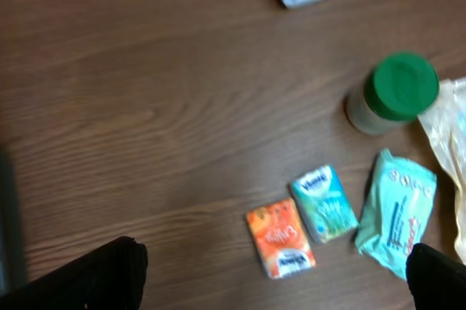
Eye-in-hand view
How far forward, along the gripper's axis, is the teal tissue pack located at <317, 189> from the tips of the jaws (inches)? Estimated 7.1 inches.
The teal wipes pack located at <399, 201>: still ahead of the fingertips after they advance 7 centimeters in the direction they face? yes
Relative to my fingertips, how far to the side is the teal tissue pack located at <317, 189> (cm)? 4.5 centimeters right, more or less.
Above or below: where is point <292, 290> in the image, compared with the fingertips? Point <292, 290> appears below the fingertips in the image.
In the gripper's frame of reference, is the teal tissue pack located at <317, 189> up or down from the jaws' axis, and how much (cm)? Shift 9.1 centimeters down.
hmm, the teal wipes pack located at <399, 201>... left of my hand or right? Hmm, right.
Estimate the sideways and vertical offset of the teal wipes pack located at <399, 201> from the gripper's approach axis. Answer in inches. Shift 5.4 inches right and 4.3 inches down.
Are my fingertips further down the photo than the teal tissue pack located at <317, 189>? Yes.
